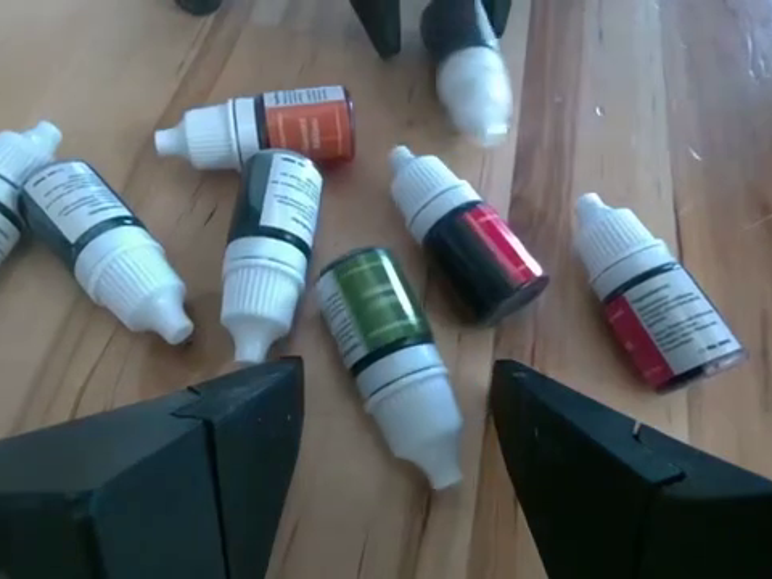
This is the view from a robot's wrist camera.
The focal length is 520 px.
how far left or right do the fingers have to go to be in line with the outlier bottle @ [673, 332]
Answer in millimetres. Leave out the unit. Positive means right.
54
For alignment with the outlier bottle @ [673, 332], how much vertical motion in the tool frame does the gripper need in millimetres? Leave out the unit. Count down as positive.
-11
